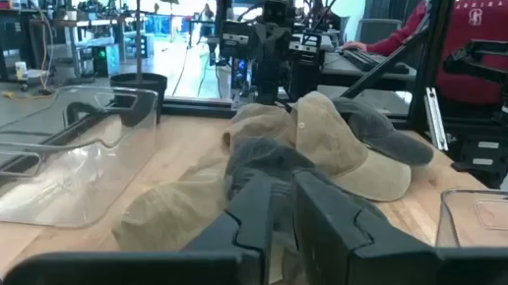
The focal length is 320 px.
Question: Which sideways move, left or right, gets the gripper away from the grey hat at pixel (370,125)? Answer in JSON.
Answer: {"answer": "left"}

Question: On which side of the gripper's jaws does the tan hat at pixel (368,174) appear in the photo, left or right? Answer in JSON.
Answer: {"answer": "right"}

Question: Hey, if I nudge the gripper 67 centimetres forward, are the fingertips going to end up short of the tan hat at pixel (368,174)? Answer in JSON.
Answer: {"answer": false}

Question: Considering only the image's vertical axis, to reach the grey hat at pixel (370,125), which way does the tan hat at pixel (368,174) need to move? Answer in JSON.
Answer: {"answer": "up"}

